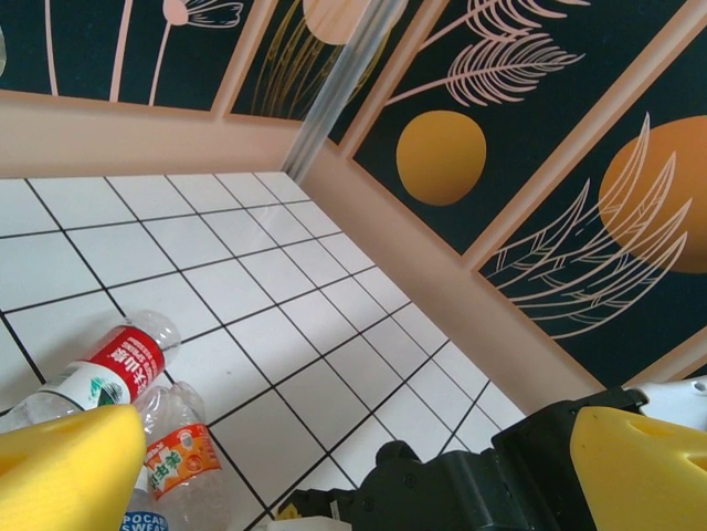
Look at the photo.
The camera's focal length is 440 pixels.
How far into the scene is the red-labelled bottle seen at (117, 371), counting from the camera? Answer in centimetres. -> Roughly 37.0 centimetres
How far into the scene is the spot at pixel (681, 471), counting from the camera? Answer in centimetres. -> Roughly 6.6 centimetres
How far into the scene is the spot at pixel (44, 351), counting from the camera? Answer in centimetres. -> Roughly 41.0 centimetres
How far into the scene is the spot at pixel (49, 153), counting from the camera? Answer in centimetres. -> Roughly 55.9 centimetres
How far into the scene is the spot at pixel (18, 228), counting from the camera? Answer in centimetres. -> Roughly 49.2 centimetres
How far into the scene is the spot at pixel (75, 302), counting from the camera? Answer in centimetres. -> Roughly 46.3 centimetres
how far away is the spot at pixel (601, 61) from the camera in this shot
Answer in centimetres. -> Roughly 66.1 centimetres
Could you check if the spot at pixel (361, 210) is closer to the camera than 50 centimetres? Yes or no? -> No
